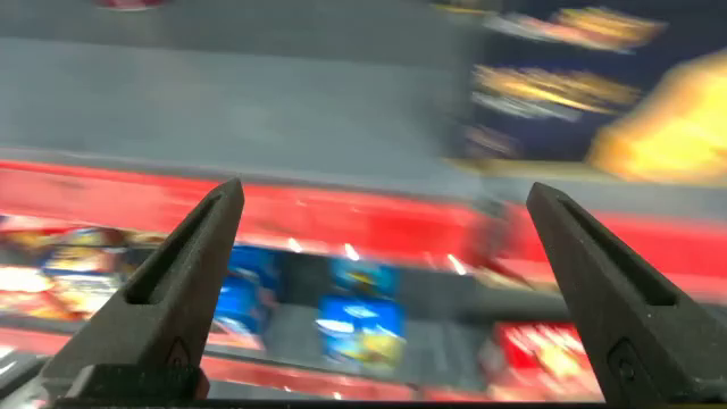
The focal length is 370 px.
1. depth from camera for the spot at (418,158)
228 millimetres
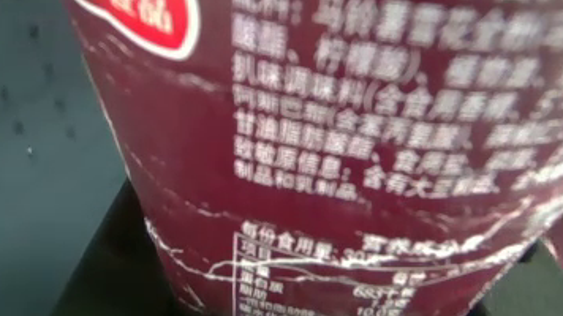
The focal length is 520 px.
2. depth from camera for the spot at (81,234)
322 millimetres
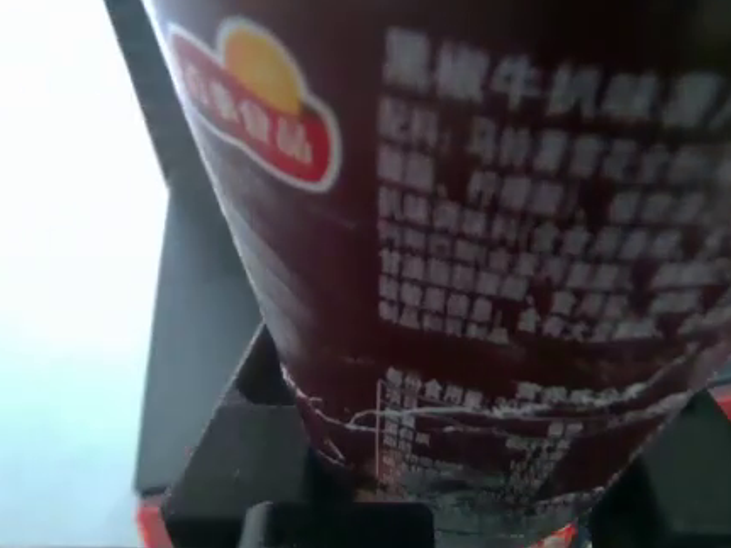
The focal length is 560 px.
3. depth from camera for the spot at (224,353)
311 millimetres
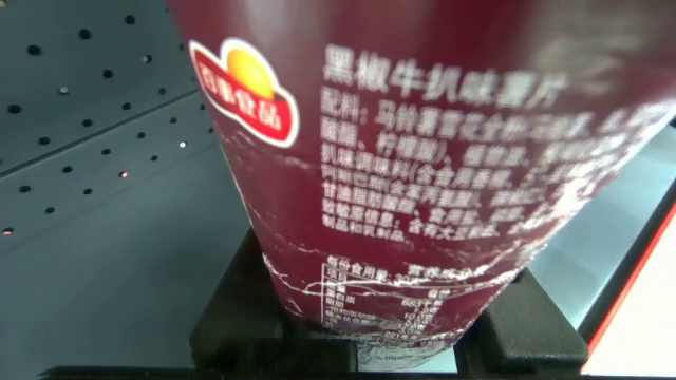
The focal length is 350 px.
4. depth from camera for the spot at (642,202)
297 millimetres
